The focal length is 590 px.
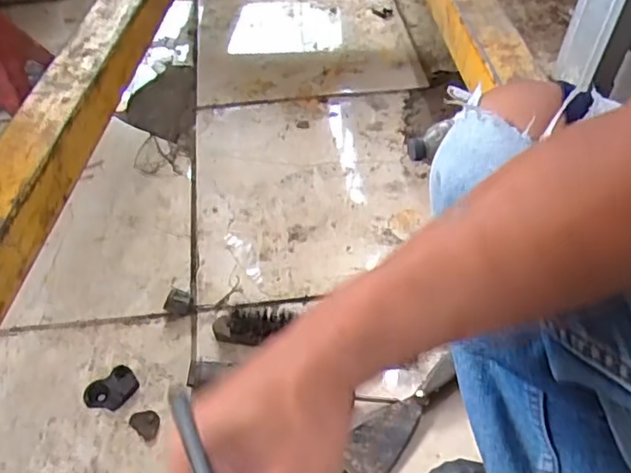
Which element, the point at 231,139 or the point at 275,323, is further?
the point at 231,139

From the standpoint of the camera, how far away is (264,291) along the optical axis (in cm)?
74.6

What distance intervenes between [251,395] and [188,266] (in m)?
0.532

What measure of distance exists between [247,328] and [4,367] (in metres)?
0.268

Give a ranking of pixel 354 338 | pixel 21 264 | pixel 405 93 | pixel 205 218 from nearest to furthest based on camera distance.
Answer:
1. pixel 354 338
2. pixel 21 264
3. pixel 205 218
4. pixel 405 93

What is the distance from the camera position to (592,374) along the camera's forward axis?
0.316m

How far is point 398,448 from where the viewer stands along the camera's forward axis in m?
0.617

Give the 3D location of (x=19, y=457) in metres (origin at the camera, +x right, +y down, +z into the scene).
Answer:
(-0.297, 0.222, 0.590)

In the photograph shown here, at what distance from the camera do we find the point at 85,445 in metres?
0.614

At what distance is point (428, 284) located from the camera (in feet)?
0.890

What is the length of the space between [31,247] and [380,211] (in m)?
0.447

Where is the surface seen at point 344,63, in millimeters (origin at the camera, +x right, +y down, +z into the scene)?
(52, -315, 1069)

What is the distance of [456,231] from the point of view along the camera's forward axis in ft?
0.923

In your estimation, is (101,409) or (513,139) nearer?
(513,139)

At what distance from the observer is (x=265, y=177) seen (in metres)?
0.868

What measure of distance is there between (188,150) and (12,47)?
1.036ft

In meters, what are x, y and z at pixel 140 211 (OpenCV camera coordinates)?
(-0.245, -0.035, 0.826)

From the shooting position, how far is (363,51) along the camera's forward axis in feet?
3.541

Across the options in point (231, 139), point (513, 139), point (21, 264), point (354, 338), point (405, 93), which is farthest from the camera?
point (405, 93)

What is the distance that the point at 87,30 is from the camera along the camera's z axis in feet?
2.576

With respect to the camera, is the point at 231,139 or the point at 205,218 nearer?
the point at 205,218

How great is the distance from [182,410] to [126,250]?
0.572 meters

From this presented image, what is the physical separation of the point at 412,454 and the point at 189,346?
27.7cm
